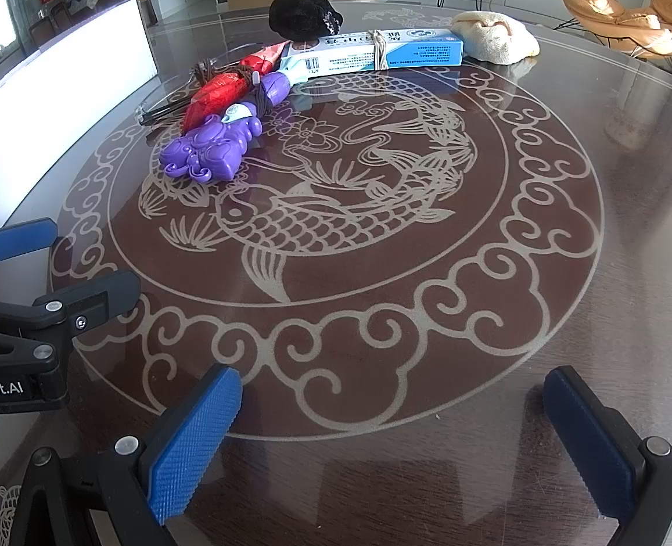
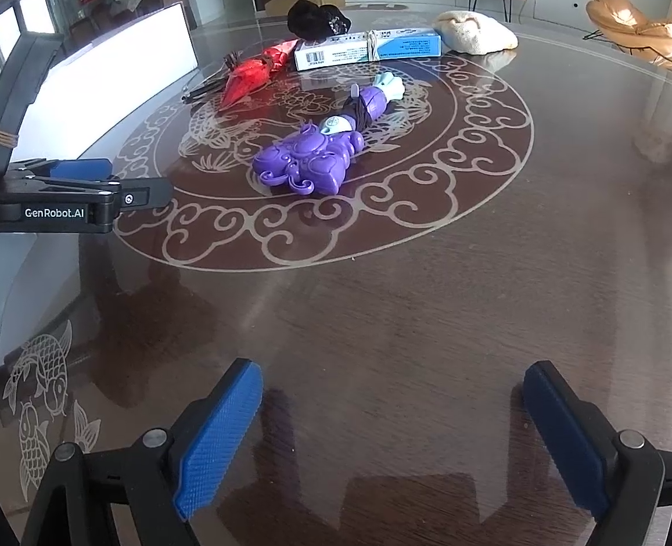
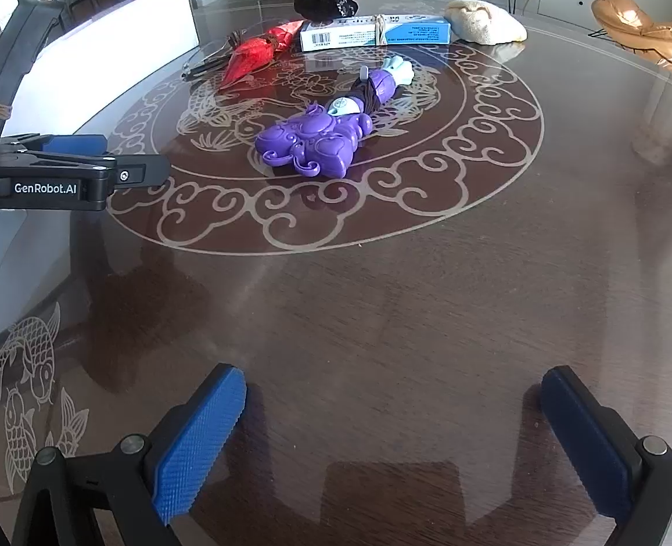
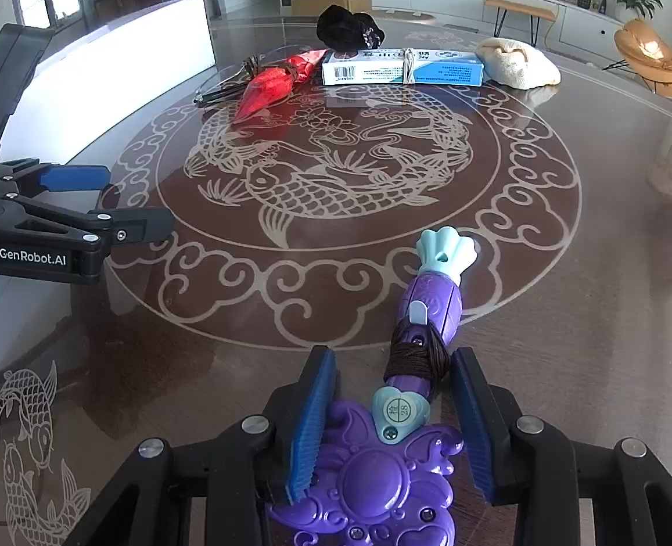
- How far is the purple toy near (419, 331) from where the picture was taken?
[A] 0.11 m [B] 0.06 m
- A
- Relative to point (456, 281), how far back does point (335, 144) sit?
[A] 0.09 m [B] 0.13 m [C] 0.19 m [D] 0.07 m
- A
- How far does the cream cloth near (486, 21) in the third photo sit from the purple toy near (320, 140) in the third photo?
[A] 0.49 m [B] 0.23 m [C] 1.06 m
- B
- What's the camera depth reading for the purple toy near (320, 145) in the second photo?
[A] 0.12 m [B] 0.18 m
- B
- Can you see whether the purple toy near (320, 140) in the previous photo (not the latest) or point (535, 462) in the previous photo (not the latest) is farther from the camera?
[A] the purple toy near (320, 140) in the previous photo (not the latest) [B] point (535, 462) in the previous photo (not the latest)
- A
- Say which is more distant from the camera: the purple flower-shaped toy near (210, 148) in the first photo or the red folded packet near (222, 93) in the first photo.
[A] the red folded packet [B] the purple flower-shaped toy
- A
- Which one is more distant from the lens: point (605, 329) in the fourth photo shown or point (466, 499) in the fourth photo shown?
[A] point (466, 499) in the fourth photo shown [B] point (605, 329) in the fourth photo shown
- B
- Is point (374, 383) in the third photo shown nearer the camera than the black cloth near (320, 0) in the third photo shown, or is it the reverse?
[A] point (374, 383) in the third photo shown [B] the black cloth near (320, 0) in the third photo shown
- A
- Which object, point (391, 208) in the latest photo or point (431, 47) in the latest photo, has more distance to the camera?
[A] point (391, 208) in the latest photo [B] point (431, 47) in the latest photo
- B
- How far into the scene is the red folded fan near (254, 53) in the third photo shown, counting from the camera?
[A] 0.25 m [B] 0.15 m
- A
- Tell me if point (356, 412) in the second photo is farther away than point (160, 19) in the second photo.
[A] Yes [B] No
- B
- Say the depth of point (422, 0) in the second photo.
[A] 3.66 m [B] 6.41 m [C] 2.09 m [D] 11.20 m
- C
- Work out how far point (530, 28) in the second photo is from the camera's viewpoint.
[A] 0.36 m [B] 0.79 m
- A
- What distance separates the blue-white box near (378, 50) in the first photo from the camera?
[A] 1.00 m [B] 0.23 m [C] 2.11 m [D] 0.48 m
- B
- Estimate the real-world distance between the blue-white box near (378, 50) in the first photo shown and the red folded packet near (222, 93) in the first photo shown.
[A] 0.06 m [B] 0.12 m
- B
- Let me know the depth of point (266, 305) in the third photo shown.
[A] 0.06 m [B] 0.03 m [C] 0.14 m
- C
